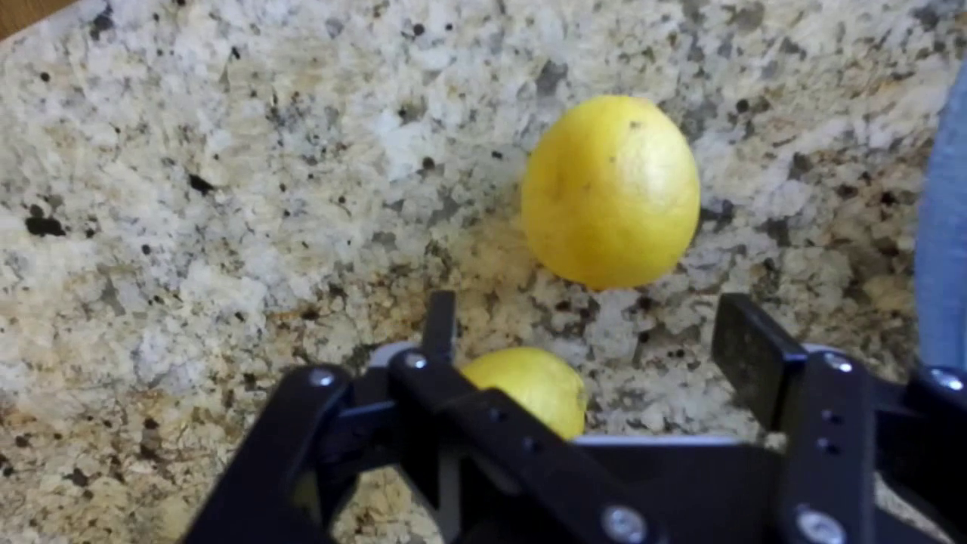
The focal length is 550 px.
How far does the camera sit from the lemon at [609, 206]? I'd estimate 6.4 inches.
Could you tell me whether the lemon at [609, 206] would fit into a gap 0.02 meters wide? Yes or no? no
